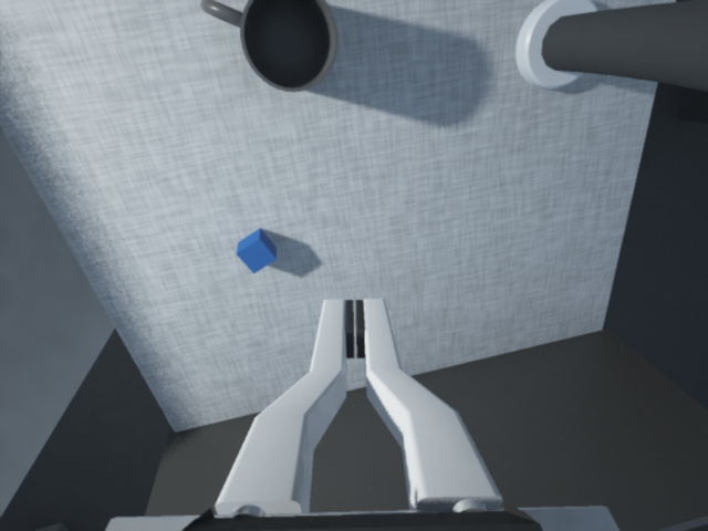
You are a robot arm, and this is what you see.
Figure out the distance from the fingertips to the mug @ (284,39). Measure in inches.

14.3 inches

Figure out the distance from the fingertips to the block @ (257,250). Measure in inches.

13.8 inches

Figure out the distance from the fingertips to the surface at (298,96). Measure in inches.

14.1 inches

